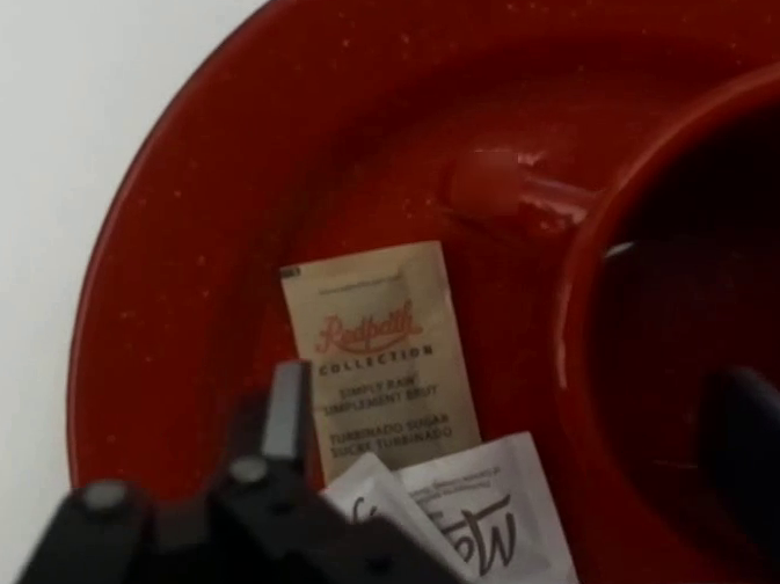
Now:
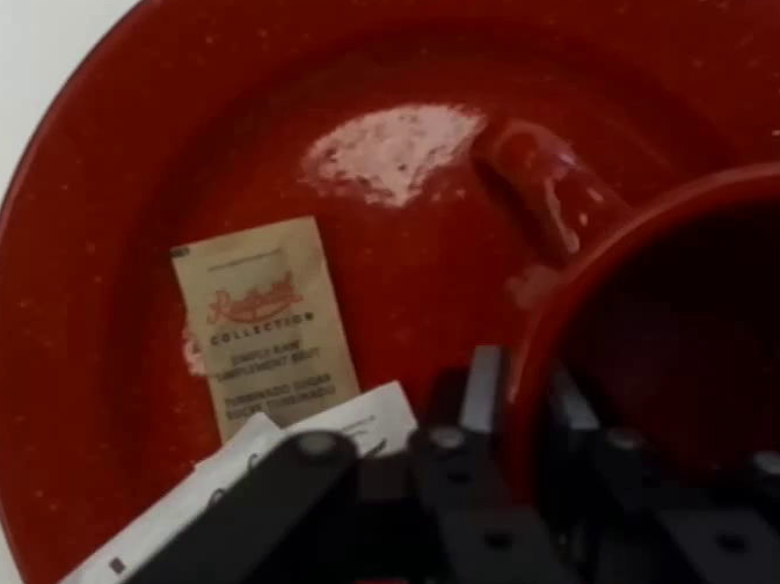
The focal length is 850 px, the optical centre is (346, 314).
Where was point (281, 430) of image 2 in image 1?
[388, 472]
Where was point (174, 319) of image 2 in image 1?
[281, 343]
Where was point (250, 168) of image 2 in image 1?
[376, 185]
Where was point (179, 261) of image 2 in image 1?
[288, 282]
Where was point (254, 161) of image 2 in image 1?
[381, 177]
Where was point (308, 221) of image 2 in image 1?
[433, 246]
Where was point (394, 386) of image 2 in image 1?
[525, 437]
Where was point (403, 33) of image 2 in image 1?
[561, 46]
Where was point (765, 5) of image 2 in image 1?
out of view
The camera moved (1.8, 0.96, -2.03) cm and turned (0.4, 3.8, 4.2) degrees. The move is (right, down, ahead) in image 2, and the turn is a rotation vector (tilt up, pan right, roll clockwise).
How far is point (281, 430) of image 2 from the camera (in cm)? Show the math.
Match in image 1: (388, 472)
Lens distortion: small
With the camera's turn undone = (388, 472) rotated by (-0.4, -3.8, -4.2) degrees = (343, 476)
Disparity in x = 343 - 281 = 62 px
Pixels from centre = 343 - 346 = -3 px
Depth = (focal length · move right - pixels from centre · move ahead) / disparity = (850 · 1.8 - (-3) · (-2.03)) / 62 = (1530 - 6.09) / 62 = 1523.91 / 62 = 24.6 cm
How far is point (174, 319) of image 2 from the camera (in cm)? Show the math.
Match in image 1: (281, 343)
Lens distortion: small
With the camera's turn undone = (281, 343) rotated by (-0.4, -3.8, -4.2) degrees = (226, 356)
Disparity in x = 226 - 174 = 52 px
Pixels from centre = 226 - 346 = -120 px
Depth = (focal length · move right - pixels from centre · move ahead) / disparity = (850 · 1.8 - (-120) · (-2.03)) / 52 = (1530 - 243.6) / 52 = 1286.4 / 52 = 24.7 cm
